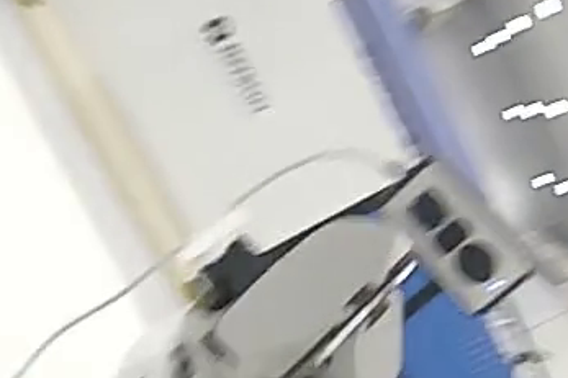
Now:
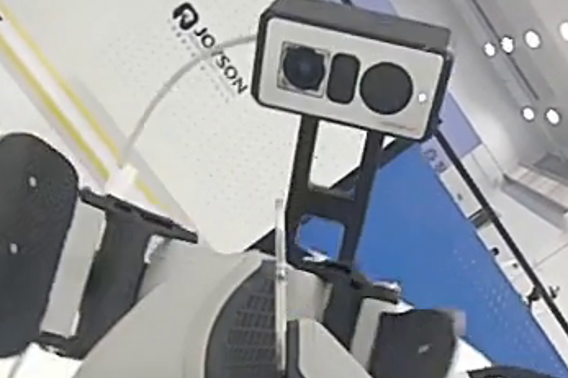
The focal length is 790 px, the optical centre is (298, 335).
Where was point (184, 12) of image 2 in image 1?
[216, 26]
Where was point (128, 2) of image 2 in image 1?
[165, 9]
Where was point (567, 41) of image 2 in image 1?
out of view
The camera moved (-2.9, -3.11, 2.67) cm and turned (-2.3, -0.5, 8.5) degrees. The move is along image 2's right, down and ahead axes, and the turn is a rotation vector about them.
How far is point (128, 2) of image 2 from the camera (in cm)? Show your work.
Same point in image 1: (165, 9)
Lens distortion: small
Without the rotation = (165, 9) rotated by (2.3, 0.5, -8.5) degrees = (120, -5)
Parallax in x = 120 - 128 = -8 px, too small to triangulate
Depth: about 258.7 cm
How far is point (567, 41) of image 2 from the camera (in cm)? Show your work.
Same point in image 1: out of view, so can't triangulate
Depth: about 701.6 cm
